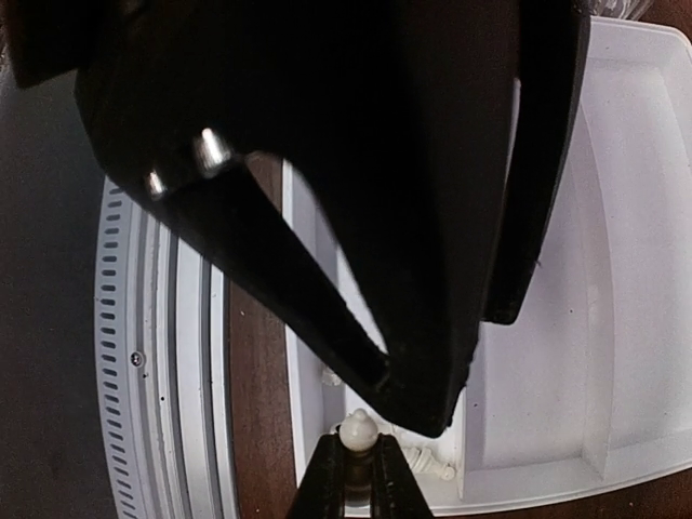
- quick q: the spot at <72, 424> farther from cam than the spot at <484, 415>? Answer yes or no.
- Yes.
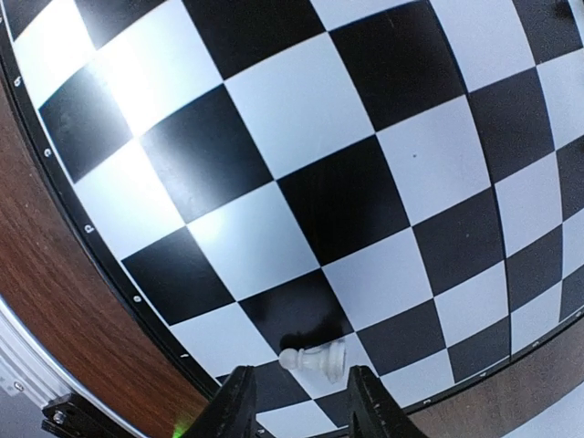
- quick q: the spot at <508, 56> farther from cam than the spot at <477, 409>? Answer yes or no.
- No.
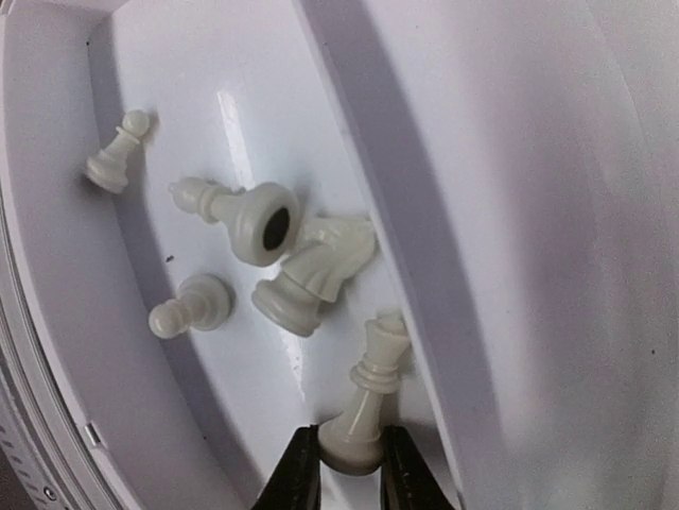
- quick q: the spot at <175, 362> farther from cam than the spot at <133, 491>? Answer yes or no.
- Yes.
